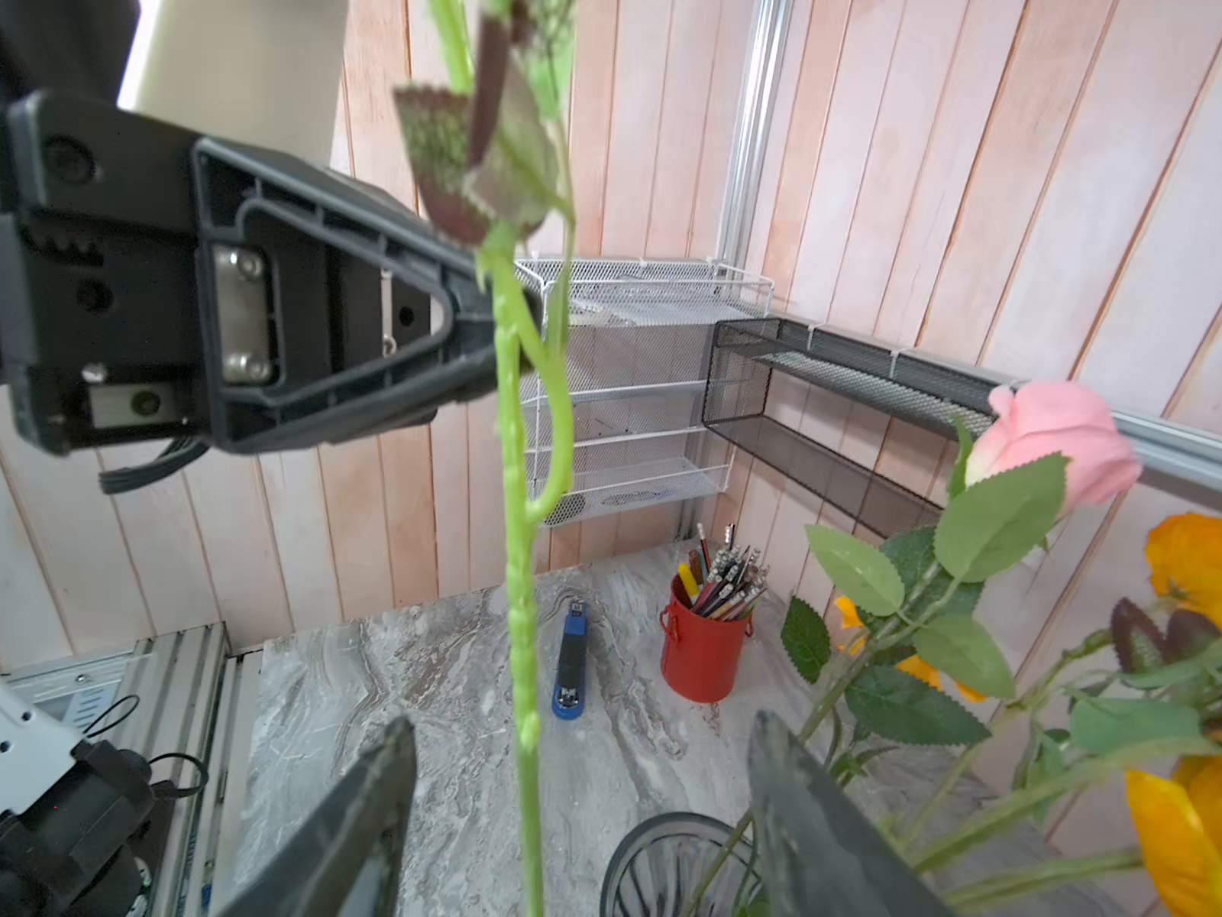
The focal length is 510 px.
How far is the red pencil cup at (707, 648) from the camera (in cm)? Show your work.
Actual size ~ 8.9 cm
Edges: (664, 631), (738, 661)
Apparent size = sqrt((738 - 664)**2 + (661 - 631)**2) = 80 px
Distance from the camera = focal length * actual size / apparent size = 510 * 8.9 / 80 = 56.7 cm
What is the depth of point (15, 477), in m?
0.53
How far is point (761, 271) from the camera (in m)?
0.76
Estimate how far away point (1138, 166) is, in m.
0.42
